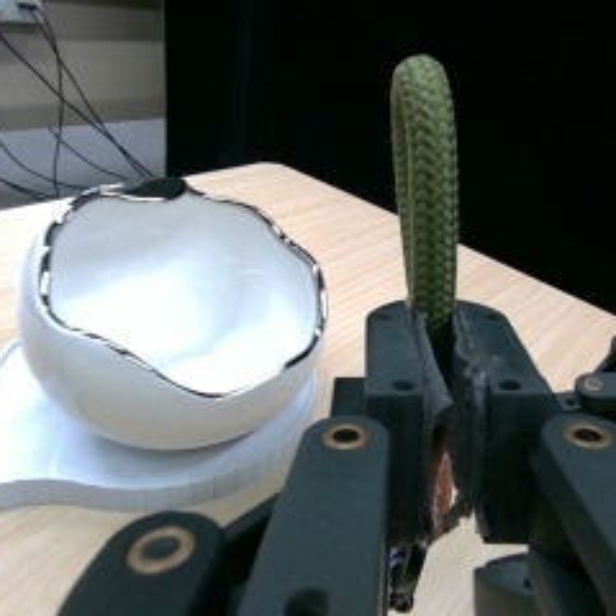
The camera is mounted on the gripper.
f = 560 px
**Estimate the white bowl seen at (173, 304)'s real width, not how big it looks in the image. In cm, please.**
12.5 cm

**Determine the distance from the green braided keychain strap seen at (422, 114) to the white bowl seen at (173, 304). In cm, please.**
24.2 cm

